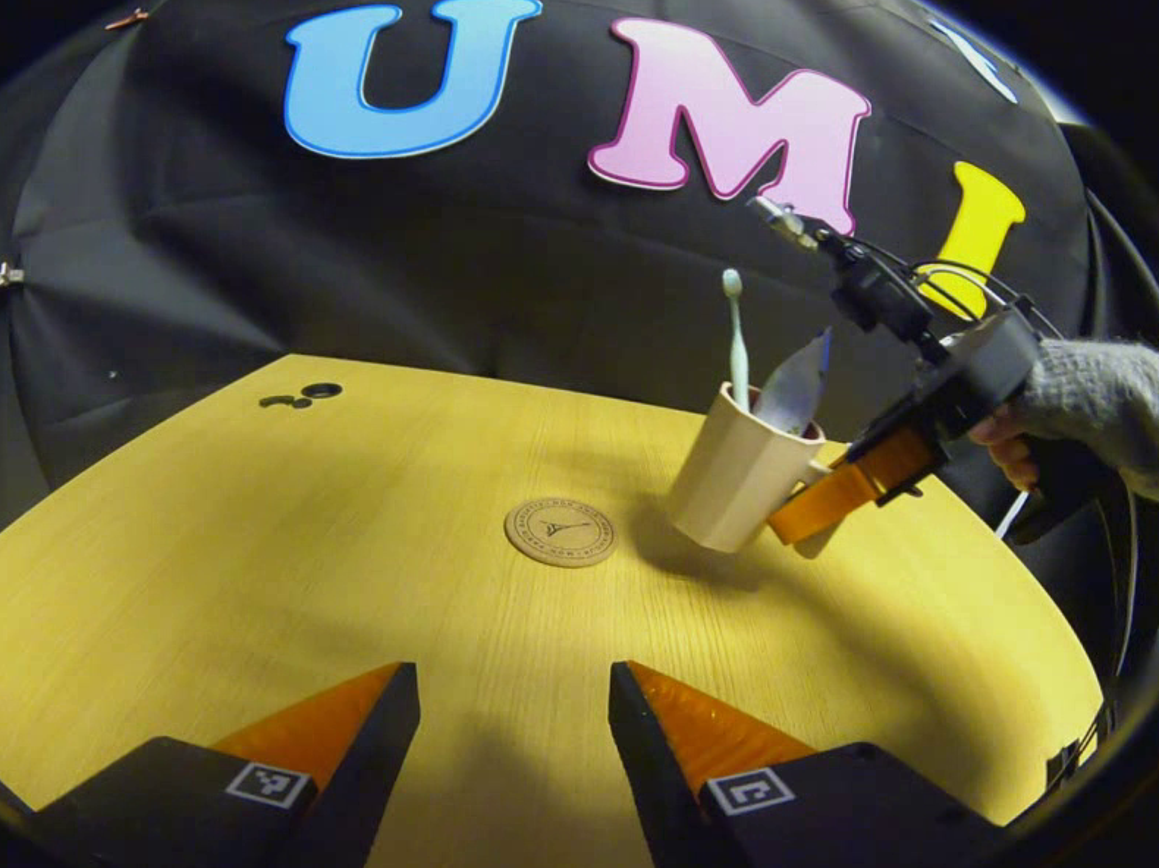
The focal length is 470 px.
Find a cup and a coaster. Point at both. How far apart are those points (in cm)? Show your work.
Cup: at (740, 475), depth ≈ 26.2 cm
Coaster: at (561, 531), depth ≈ 36.1 cm
Offset in the image plane ≈ 11.4 cm
Depth offset = 36.1 - 26.2 = 9.9 cm
Distance = √(offset in the image plane² + depth offset²) = √(11.4² + 9.9²) = 15.1 cm
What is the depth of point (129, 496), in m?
0.300
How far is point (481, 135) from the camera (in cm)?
42.0
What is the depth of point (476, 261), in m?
0.546
